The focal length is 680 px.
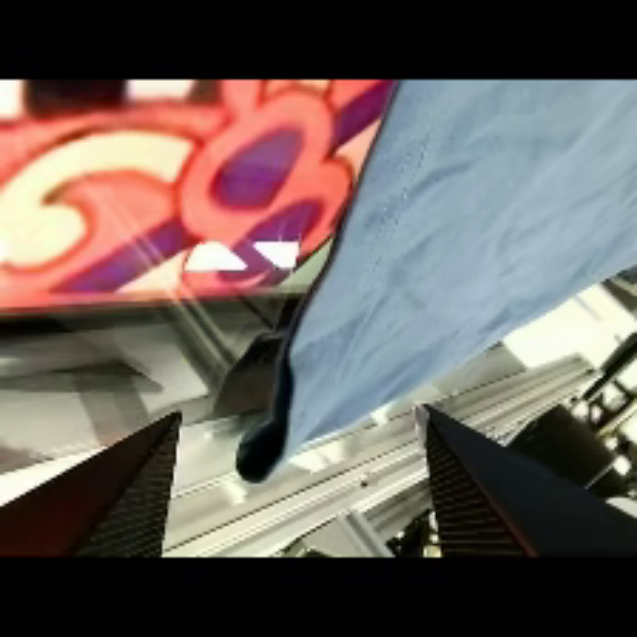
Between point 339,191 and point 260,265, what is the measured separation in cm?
3.1

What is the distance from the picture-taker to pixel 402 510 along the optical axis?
1.968 feet

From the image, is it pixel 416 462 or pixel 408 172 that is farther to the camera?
pixel 416 462

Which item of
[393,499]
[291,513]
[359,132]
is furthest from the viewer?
[393,499]

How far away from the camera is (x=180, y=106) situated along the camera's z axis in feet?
0.471

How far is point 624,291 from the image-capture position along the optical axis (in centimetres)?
57.6

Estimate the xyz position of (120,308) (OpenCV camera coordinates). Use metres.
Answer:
(-0.045, -0.006, 0.176)

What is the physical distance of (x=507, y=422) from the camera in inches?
21.78

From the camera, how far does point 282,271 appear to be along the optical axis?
8.20 inches

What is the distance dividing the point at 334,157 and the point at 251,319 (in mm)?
59

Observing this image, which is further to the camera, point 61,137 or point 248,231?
point 248,231

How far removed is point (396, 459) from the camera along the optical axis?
0.427m

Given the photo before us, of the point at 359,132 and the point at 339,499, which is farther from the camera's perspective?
the point at 339,499

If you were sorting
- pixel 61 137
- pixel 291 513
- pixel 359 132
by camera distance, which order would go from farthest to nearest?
pixel 291 513 > pixel 359 132 > pixel 61 137

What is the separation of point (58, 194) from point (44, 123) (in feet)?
0.057

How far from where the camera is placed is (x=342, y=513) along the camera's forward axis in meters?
0.364

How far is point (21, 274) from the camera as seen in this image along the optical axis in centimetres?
14.9

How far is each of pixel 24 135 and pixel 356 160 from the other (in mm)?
94

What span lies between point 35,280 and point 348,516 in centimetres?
25.2

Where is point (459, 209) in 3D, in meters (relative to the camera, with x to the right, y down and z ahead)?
(0.059, -0.044, 0.246)

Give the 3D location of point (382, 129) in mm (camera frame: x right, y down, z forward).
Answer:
(23, -54, 183)

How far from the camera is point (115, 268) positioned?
16.5 cm

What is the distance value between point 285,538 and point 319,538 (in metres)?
0.021
